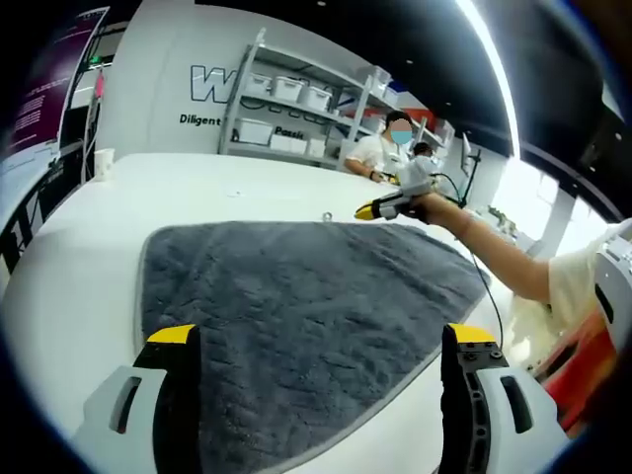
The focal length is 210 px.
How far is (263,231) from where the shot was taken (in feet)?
1.102

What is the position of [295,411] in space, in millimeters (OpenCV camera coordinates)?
(-18, 127, 113)

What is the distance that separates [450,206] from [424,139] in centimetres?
460.8

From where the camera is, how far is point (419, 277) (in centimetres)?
34.3

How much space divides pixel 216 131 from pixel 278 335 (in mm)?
2681

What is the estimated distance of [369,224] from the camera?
520 millimetres

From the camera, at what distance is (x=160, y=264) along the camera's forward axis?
0.193 meters

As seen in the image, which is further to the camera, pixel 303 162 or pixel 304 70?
pixel 303 162

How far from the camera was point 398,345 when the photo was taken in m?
0.197

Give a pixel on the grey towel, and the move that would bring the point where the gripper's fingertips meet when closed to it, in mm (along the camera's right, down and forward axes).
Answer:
(296, 296), offset (-24, 17, 106)

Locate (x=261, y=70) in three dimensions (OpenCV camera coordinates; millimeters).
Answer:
(-734, -2076, 1926)

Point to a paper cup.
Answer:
[104,163]

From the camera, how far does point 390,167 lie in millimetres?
1575

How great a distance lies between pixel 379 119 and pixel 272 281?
3196 mm

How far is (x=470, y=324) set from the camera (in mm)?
256

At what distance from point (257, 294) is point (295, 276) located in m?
0.062

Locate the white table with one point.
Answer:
[69,286]

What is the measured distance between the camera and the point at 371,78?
2.084 metres

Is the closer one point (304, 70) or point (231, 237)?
point (231, 237)

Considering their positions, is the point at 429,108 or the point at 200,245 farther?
the point at 429,108
